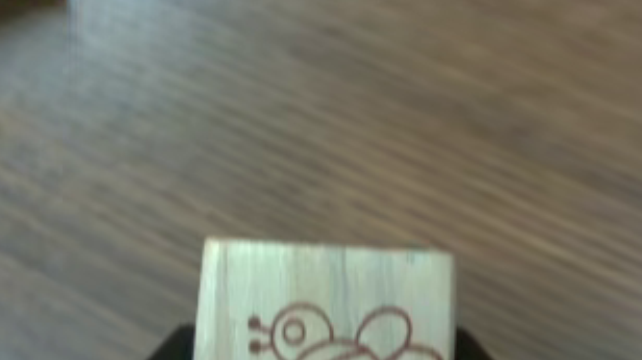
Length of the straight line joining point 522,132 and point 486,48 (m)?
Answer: 0.019 m
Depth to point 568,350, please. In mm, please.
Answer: 139 mm
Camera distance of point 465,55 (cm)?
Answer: 13.8 cm
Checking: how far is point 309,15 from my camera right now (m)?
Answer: 0.143 m
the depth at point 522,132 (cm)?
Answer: 13.7 cm
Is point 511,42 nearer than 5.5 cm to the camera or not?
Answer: no
